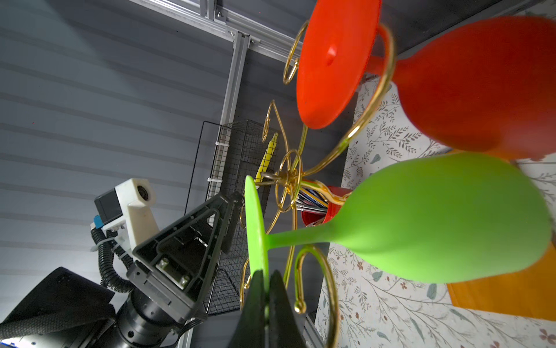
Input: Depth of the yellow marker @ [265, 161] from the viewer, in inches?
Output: 15.9 in.
